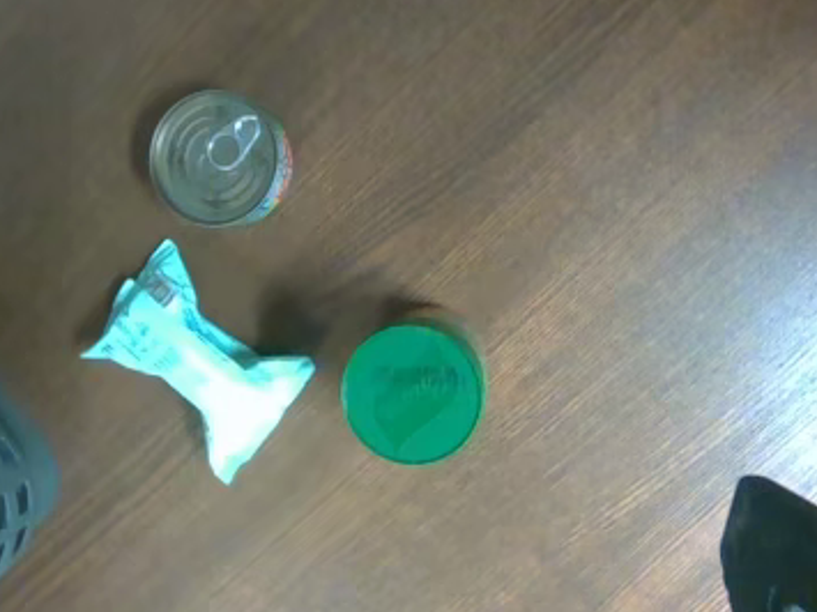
### Planning a pinch grasp: is the green-lidded jar near (415, 369) narrower than the 9 centimeters finger gap?
Yes

### Camera-to-green-lidded jar near (415, 369) range?
34.6 centimeters

